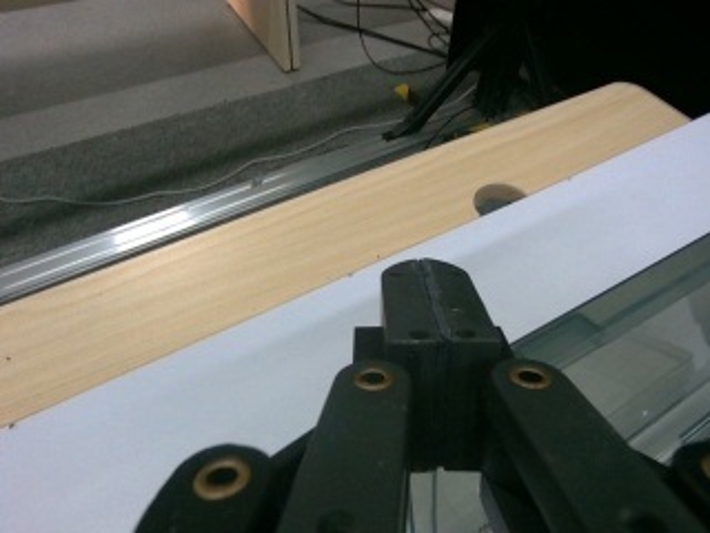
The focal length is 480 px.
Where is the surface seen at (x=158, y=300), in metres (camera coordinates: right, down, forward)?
(-0.129, 0.023, 0.326)

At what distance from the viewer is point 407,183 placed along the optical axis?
0.396 m

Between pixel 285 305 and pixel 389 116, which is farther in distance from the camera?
pixel 389 116

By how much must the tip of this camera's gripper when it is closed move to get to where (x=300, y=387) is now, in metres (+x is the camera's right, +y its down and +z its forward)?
(-0.046, 0.060, 0.157)

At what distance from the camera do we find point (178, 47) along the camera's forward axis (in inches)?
64.15

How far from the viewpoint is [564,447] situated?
0.056 meters

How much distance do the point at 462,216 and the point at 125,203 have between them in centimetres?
106.6

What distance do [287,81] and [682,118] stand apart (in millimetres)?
1289

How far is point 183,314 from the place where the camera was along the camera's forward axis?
12.59 inches

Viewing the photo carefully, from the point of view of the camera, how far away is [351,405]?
66mm

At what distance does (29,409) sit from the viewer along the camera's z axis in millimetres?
280

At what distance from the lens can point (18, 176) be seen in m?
1.247

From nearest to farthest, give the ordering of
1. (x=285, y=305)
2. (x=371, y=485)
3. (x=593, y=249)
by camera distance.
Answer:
1. (x=371, y=485)
2. (x=285, y=305)
3. (x=593, y=249)

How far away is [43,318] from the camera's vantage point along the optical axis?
0.317 meters

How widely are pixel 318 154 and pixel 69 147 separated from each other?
25.90 inches

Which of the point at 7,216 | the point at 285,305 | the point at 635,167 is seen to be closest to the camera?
the point at 285,305

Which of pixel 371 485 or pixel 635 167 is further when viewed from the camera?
pixel 635 167

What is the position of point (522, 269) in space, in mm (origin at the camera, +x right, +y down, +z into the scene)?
(114, 2, 321)

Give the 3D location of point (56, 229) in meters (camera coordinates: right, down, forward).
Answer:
(-0.699, -0.086, 1.166)

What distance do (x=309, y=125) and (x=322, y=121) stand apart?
0.045 meters

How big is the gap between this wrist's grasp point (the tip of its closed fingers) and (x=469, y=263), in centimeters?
22.0

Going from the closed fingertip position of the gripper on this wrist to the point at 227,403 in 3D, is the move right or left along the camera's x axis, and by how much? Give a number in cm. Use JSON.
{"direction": "left", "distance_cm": 8.5}

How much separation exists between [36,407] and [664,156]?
487 millimetres

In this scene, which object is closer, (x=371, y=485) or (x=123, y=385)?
(x=371, y=485)

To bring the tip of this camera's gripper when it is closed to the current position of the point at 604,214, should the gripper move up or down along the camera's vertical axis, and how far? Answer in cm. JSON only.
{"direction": "up", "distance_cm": 4.7}

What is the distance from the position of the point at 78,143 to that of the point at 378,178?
1.227 metres

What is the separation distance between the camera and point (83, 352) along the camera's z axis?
303 millimetres
